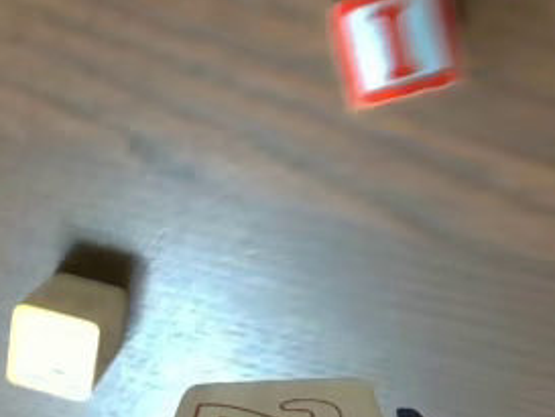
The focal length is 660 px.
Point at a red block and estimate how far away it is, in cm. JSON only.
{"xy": [393, 23], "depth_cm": 17.6}
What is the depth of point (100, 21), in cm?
21.7
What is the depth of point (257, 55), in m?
0.213
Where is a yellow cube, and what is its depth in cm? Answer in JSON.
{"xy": [68, 320], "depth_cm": 21.7}
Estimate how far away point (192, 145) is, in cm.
22.5
